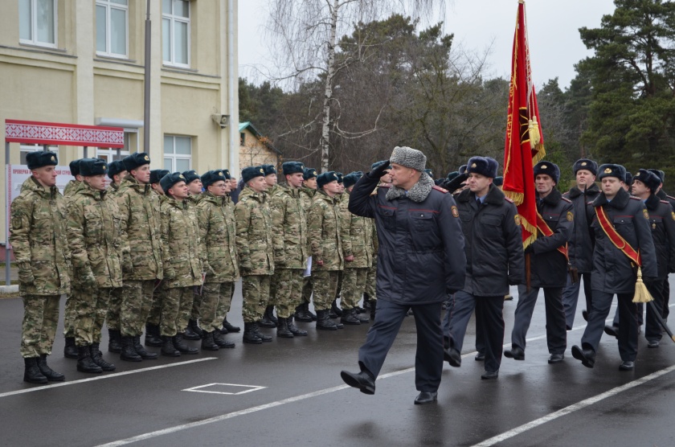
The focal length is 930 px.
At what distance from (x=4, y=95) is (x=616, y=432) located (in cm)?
1979

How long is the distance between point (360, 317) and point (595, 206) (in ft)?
15.3

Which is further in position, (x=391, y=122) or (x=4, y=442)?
(x=391, y=122)

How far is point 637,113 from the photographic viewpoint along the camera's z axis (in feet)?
161

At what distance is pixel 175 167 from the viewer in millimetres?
27922

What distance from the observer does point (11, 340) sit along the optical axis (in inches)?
453

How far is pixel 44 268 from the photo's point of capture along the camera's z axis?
28.4 ft

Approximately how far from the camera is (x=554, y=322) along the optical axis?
9.81 m

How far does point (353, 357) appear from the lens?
10133 mm

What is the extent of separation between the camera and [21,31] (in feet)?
77.8

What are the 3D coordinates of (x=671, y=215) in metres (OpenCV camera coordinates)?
(4.18, -0.11, 11.61)

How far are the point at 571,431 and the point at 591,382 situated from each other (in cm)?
207

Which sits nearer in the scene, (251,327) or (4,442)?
(4,442)

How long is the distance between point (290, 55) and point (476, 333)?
20.5 metres

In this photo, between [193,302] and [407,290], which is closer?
[407,290]

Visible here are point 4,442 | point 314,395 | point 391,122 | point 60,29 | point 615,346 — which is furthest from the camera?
point 391,122

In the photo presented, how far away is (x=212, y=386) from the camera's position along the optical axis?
8539mm

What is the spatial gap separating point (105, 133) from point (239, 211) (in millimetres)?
8261

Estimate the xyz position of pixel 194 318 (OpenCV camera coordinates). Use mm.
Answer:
(-1791, 1196, 11641)

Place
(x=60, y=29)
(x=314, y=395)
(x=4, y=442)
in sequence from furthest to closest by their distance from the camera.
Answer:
(x=60, y=29)
(x=314, y=395)
(x=4, y=442)

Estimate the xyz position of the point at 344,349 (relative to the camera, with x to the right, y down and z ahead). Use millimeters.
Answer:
(79, 1456, 10734)

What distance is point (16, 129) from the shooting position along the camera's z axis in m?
16.8

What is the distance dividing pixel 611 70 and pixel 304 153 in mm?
25112
